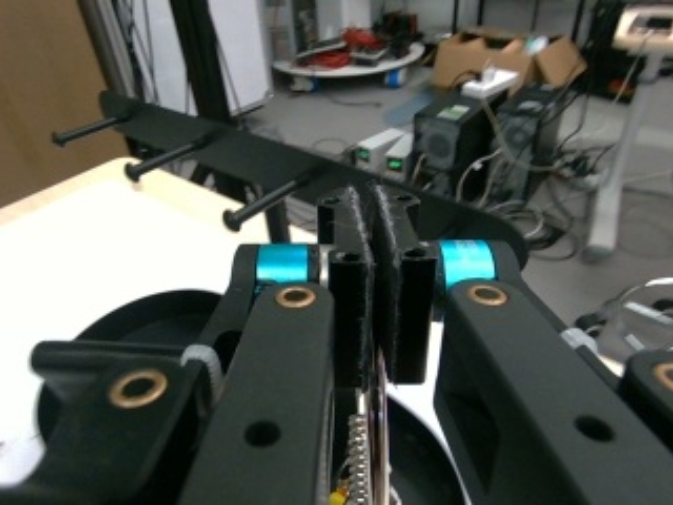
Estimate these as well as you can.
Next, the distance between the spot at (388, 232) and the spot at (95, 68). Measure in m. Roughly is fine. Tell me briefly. Best guess: 2.0 m.
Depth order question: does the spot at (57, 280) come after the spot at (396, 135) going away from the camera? no
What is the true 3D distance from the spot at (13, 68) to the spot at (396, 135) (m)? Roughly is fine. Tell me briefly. I get 1.4 m.
